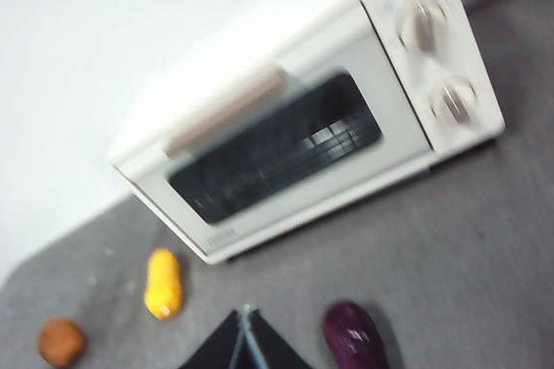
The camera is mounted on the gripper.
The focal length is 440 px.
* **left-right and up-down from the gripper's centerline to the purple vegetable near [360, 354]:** right 83 millimeters; down 132 millimeters
